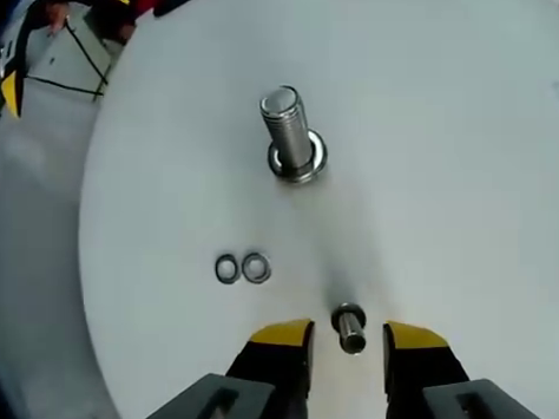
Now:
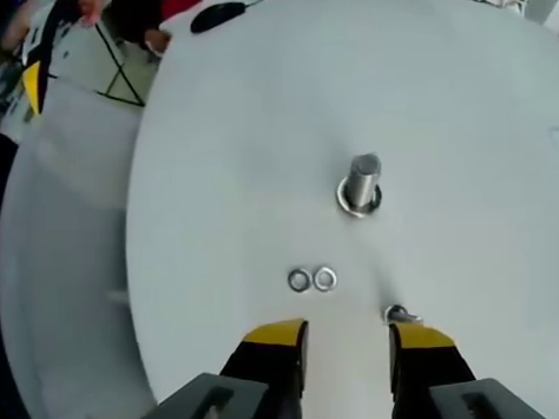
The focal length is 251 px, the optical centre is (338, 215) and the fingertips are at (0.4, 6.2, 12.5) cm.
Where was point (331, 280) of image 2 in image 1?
[265, 269]
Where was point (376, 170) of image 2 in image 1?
[290, 106]
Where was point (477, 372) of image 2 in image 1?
[469, 373]
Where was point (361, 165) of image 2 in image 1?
[268, 104]
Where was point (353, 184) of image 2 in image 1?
[277, 137]
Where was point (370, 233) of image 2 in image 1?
[318, 205]
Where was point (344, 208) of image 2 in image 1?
[279, 173]
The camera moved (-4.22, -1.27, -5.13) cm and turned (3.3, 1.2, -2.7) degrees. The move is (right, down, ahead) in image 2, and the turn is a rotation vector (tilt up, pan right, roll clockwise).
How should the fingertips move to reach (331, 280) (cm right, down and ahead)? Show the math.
Match in image 1: (265, 269)
Lens distortion: small
With the camera's turn undone = (265, 269) rotated by (-3.3, -1.2, 2.7) degrees = (255, 281)
Parallax in x = 255 - 331 = -76 px
Pixels from centre = 255 - 338 = -83 px
Depth = (focal length * move right - pixels from centre * move ahead) / parallax = (251 * (-4.22) - (-83) * (-5.13)) / (-76) = (-1059.22 - 425.79) / (-76) = -1485.01 / (-76) = 19.5 cm
Right of the camera = (x - centre x) * depth / focal length = (331 - 338) * 19.5 / 251 = -0.5 cm
Down from the camera = (y - centre y) * depth / focal length = (280 - 215) * 19.5 / 251 = 5.0 cm
Offset = (right, down, depth) - fingertips = (-0.5, 5.0, 19.5) - (0.4, 6.2, 12.5) = (-0.9, -1.2, 7.0) cm
Would closing now pinch that exact spot? no
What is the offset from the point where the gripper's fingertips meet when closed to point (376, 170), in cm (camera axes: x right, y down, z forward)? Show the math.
Match in image 1: (290, 106)
Lens distortion: small
With the camera's turn undone = (290, 106) rotated by (-3.3, -1.2, 2.7) degrees = (290, 120)
Parallax in x = 290 - 376 = -86 px
Pixels from centre = 290 - 338 = -48 px
Depth = (focal length * move right - pixels from centre * move ahead) / parallax = (251 * (-4.22) - (-48) * (-5.13)) / (-86) = (-1059.22 - 246.24) / (-86) = -1305.46 / (-86) = 15.2 cm
Right of the camera = (x - centre x) * depth / focal length = (376 - 338) * 15.2 / 251 = 2.3 cm
Down from the camera = (y - centre y) * depth / focal length = (170 - 215) * 15.2 / 251 = -2.7 cm
Offset = (right, down, depth) - fingertips = (2.3, -2.7, 15.2) - (0.4, 6.2, 12.5) = (1.9, -8.9, 2.7) cm
Would closing now pinch that exact spot? no
